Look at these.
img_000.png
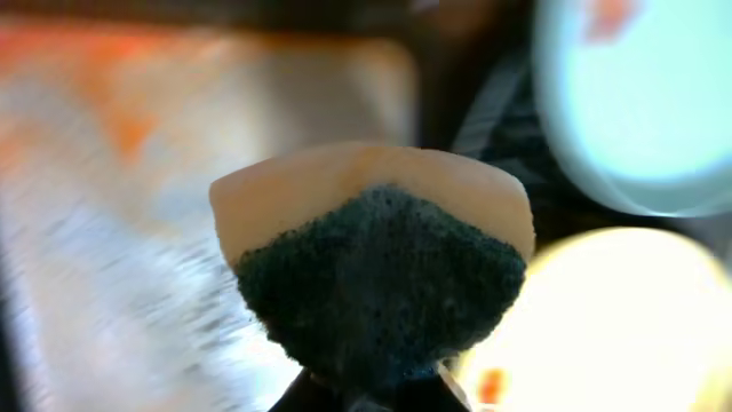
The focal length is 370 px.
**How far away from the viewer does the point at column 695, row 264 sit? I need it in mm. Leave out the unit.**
199

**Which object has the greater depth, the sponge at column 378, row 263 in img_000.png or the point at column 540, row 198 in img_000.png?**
point at column 540, row 198 in img_000.png

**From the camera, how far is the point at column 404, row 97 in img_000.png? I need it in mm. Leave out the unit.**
168

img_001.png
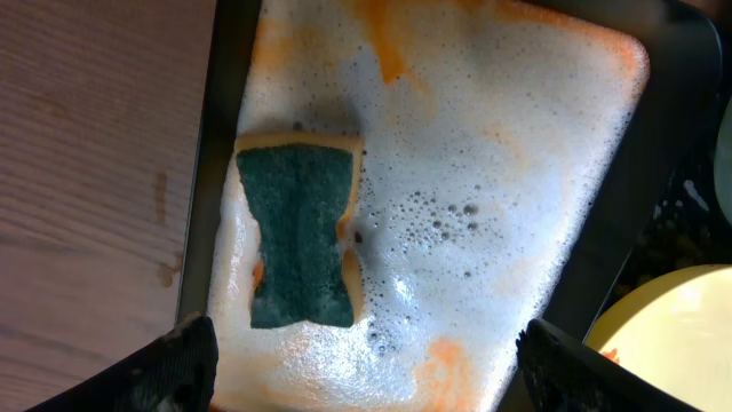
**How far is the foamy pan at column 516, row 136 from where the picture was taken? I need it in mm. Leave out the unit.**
180

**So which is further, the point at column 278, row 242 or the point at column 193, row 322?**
point at column 278, row 242

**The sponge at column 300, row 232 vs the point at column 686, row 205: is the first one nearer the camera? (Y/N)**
Y

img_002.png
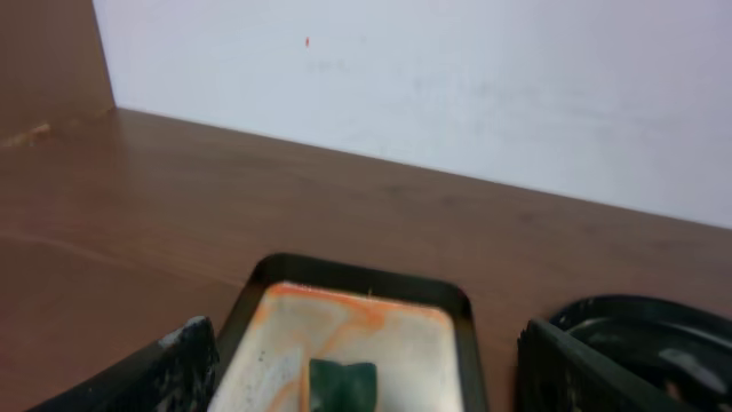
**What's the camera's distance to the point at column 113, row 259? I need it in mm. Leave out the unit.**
347

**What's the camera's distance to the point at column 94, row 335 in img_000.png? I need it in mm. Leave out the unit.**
172

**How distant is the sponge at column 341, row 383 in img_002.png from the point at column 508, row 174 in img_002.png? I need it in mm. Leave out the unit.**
464

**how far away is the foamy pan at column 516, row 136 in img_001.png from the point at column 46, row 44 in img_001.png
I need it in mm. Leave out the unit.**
218

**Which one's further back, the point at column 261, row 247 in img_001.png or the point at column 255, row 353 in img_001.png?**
point at column 255, row 353 in img_001.png

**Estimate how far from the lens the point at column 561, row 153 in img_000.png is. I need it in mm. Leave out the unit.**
177

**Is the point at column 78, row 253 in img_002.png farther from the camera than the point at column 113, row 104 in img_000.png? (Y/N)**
Y

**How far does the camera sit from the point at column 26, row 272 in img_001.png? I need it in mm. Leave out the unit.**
196

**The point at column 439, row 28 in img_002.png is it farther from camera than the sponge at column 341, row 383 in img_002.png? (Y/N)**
Y

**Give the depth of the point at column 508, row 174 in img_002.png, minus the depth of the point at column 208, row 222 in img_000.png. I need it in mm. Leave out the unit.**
434

